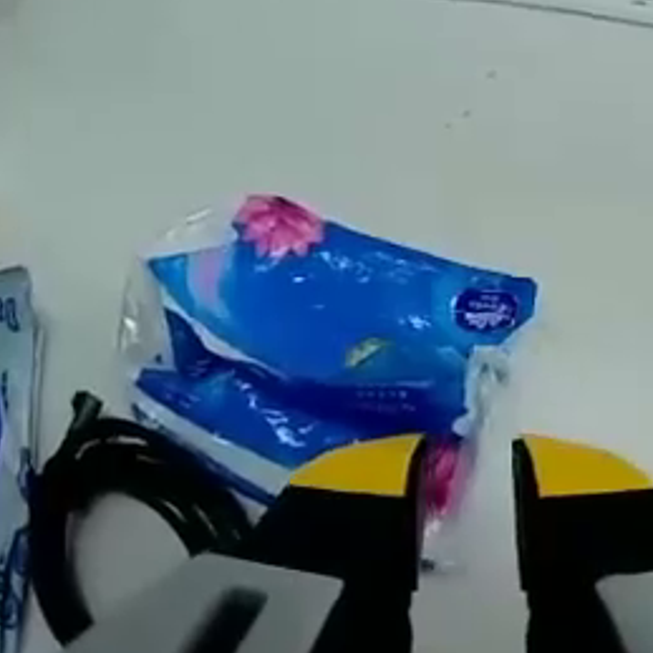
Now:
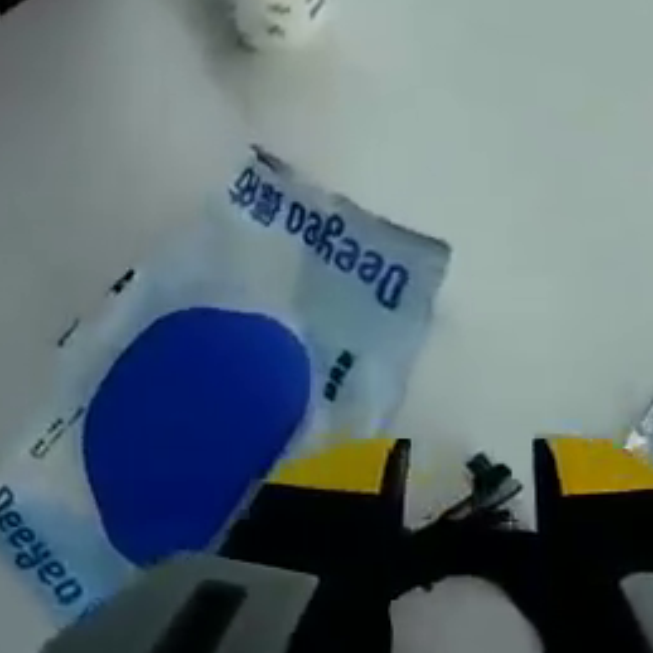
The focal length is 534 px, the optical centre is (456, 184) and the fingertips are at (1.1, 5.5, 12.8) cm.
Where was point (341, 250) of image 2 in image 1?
out of view
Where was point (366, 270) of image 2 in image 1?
out of view
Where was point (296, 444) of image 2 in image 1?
[0, 449]
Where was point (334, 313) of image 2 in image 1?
out of view
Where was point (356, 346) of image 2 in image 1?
[6, 365]
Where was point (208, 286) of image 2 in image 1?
out of view
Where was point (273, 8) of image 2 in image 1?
out of view
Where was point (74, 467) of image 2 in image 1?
out of view
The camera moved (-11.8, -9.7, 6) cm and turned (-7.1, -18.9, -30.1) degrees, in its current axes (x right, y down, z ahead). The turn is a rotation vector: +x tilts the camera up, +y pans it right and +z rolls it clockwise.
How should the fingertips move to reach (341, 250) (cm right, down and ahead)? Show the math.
Match in image 1: out of view, so can't triangulate
Depth by eye ~ 18.7 cm
Right of the camera = (x - centre x) * depth / focal length = (341 - 456) * 18.7 / 534 = -4.0 cm
Down from the camera = (y - centre y) * depth / focal length = (250 - 184) * 18.7 / 534 = 2.3 cm
From the fingertips = (right, down, depth) - fingertips = (-4.0, 2.3, 18.7) - (1.1, 5.5, 12.8) = (-5.1, -3.2, 5.9) cm
If I closed now, would that point be between the fingertips? no
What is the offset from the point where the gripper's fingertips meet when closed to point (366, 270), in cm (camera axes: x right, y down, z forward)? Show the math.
Match in image 1: out of view, so can't triangulate
Depth by eye ~ 18.2 cm
Right of the camera = (x - centre x) * depth / focal length = (366 - 456) * 18.2 / 534 = -3.1 cm
Down from the camera = (y - centre y) * depth / focal length = (270 - 184) * 18.2 / 534 = 2.9 cm
From the fingertips = (right, down, depth) - fingertips = (-3.1, 2.9, 18.2) - (1.1, 5.5, 12.8) = (-4.2, -2.6, 5.4) cm
If I closed now, would that point be between the fingertips? no
